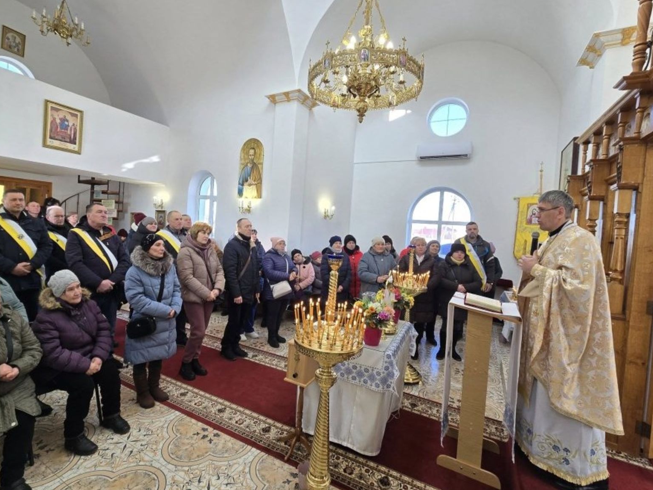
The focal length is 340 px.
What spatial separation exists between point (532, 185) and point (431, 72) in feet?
13.6

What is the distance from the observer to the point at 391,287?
3.78 m

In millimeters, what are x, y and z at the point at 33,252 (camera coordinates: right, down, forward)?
(-3289, 80, 3575)

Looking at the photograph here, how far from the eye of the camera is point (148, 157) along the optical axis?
9461mm

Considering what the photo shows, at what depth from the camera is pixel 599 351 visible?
232cm

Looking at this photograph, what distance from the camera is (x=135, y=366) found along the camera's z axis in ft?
9.93

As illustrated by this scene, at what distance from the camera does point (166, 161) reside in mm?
10009

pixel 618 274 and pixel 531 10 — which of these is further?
pixel 531 10

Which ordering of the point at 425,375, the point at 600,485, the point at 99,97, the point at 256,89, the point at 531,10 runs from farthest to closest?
the point at 99,97, the point at 256,89, the point at 531,10, the point at 425,375, the point at 600,485

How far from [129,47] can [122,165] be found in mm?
3330

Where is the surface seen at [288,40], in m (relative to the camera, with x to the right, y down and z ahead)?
(-0.87, -4.59, 7.50)

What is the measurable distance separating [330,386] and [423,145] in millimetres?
8975

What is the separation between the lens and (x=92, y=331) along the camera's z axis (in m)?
2.53

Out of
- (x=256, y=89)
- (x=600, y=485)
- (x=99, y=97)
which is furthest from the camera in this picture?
(x=99, y=97)

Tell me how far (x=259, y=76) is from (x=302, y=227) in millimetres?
3883

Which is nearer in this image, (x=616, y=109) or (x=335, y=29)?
(x=616, y=109)

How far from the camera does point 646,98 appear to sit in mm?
2812

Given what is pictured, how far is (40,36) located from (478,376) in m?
13.7

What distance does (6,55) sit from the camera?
28.9ft

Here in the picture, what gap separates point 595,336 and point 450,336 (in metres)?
0.93

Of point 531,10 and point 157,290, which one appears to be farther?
point 531,10

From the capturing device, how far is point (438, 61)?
9.55 m

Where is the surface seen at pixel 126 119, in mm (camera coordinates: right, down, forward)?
(-5404, -3391, 8765)
